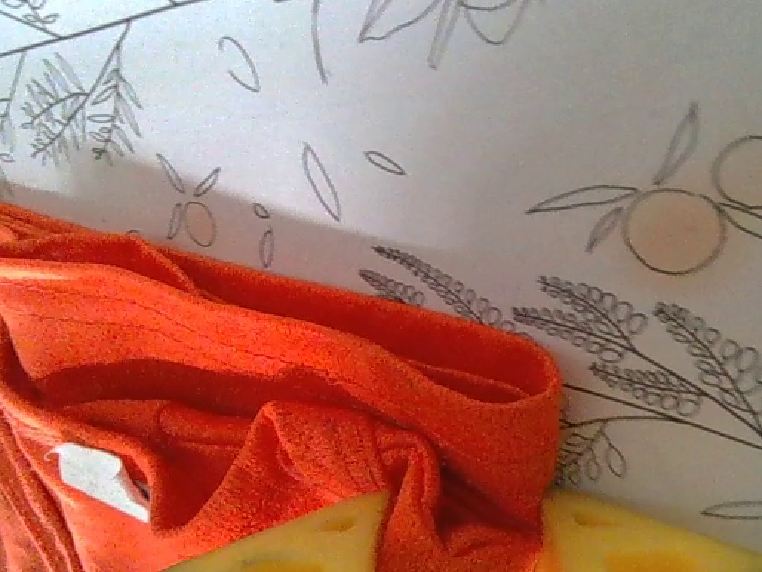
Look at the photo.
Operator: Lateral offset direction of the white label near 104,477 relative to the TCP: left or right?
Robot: Left
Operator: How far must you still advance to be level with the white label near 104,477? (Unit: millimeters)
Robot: 17 millimeters
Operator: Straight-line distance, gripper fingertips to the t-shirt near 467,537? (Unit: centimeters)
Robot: 1.0 centimeters
